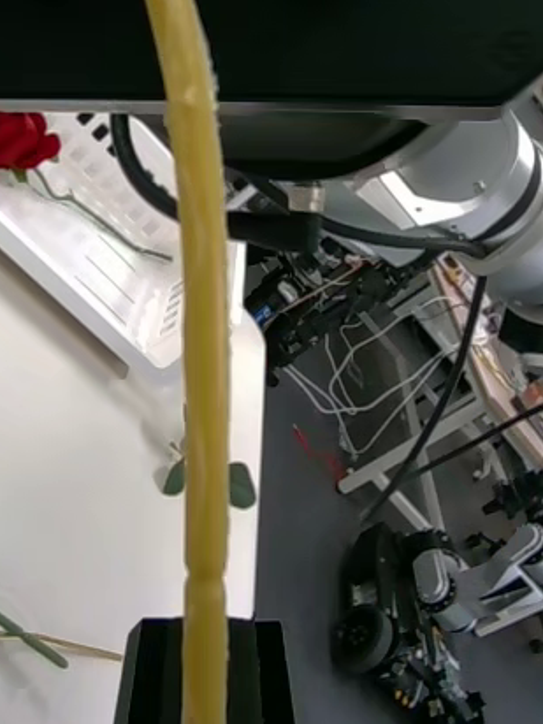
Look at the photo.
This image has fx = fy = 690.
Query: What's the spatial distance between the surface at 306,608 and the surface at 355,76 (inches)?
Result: 89.6in
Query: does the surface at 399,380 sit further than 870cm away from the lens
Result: nope
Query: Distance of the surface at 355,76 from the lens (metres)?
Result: 0.088m
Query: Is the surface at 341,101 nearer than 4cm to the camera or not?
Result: nope
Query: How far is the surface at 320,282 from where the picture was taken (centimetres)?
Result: 116.6cm
